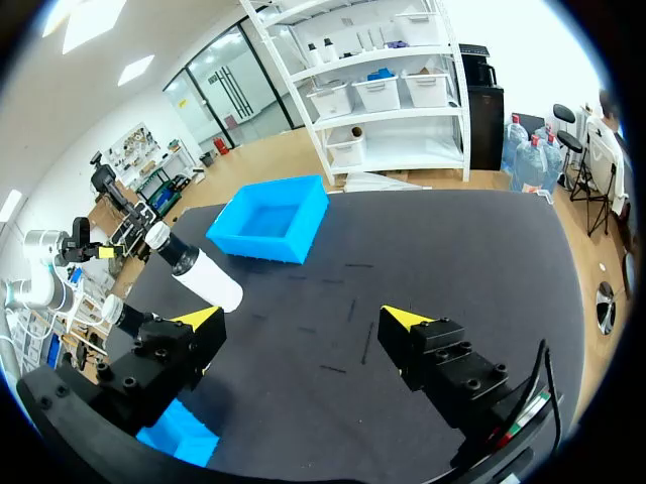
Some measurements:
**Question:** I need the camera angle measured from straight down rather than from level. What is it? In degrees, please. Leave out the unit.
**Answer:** 44

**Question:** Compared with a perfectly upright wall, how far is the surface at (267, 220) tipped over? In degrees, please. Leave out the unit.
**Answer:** 88

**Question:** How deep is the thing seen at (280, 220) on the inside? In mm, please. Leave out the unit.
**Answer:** 69

